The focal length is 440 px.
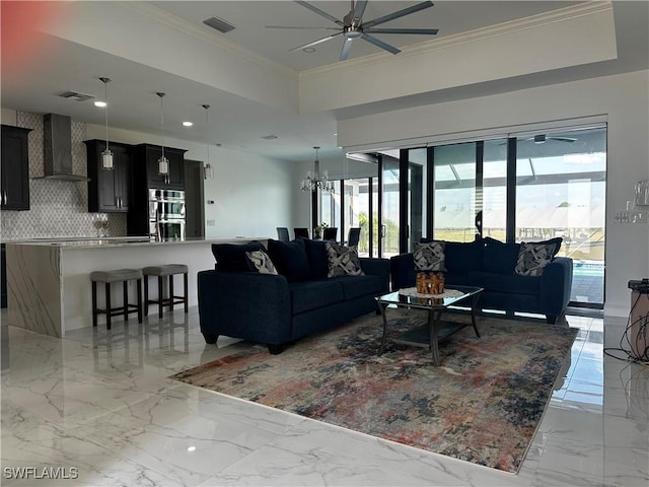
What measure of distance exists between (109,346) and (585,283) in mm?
5809

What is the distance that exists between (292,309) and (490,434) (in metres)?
1.93

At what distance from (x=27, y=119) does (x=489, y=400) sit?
7.07 meters

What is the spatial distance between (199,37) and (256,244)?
8.24ft

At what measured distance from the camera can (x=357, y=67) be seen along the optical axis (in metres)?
6.03

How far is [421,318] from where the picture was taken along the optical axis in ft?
16.7

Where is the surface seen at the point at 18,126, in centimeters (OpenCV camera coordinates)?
(-436, -167, 630)

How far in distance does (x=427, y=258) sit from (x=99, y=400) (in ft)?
14.3

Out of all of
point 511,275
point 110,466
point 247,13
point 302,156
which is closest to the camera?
point 110,466

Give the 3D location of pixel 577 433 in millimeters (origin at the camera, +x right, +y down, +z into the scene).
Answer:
(1321, 993, 2305)

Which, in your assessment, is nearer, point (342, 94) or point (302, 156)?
point (342, 94)

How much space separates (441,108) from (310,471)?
18.2 ft

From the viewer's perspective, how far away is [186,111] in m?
6.33

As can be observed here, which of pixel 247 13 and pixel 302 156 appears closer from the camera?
pixel 247 13

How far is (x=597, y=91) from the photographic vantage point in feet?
17.3

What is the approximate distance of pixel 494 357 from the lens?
142 inches

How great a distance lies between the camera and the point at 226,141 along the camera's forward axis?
8797mm

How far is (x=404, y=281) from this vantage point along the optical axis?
6133 mm

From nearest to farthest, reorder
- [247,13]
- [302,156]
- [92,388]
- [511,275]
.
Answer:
[92,388] < [247,13] < [511,275] < [302,156]

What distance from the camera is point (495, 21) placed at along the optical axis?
16.1 ft

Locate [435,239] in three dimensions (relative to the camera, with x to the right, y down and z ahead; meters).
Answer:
(1.74, -0.06, 6.91)

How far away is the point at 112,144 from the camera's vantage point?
722 cm
